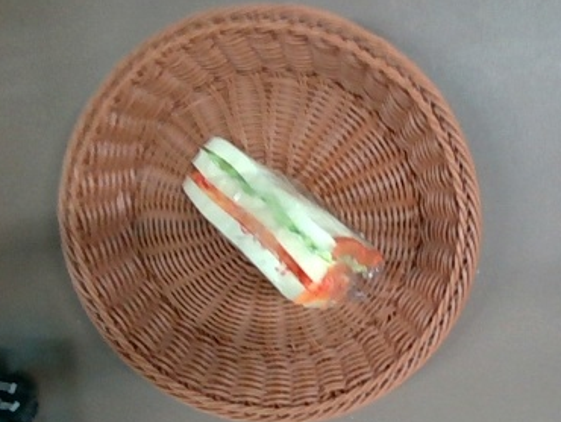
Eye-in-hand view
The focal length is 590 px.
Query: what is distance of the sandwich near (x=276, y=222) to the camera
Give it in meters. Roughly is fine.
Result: 0.36 m
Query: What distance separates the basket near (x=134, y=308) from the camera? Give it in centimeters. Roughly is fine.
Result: 46 cm
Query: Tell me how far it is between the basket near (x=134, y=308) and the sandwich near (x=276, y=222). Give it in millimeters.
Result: 159 mm
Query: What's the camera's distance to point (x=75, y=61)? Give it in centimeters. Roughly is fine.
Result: 46 cm
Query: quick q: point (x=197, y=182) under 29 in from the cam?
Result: yes
